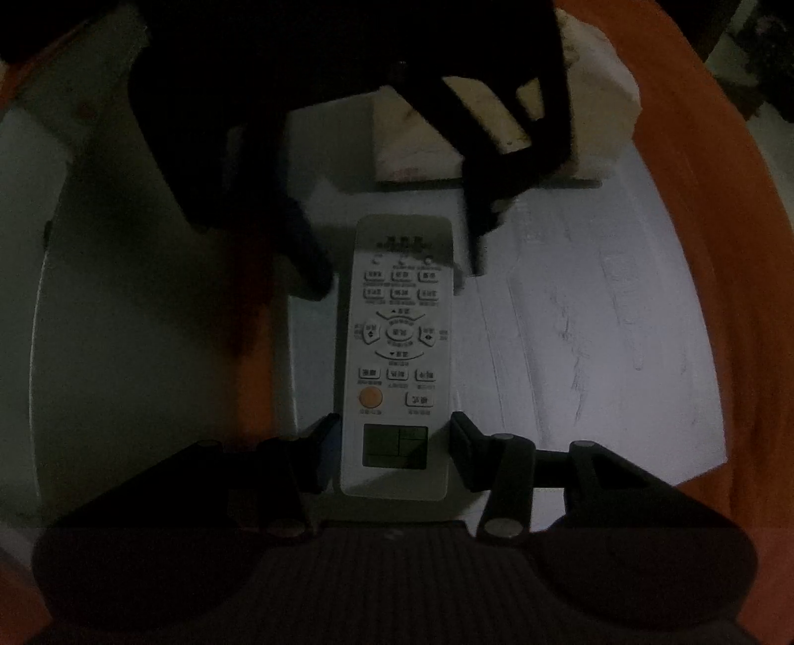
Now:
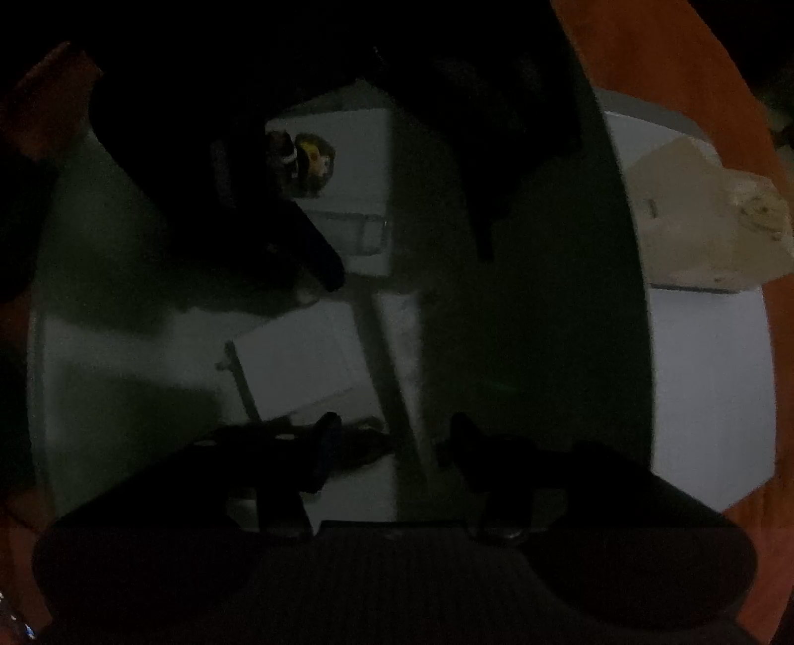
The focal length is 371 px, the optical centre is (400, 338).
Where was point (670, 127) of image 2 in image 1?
hidden
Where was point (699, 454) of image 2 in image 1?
[466, 381]
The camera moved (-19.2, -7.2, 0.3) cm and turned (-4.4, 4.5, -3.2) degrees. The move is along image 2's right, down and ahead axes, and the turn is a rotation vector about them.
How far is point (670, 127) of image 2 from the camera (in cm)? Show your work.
Same point in image 1: hidden, so can't triangulate
Depth by eye ~ 22.9 cm
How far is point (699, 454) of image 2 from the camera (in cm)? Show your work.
Same point in image 1: (466, 381)
Lens distortion: too large to triangulate
Depth by eye ~ 18.7 cm
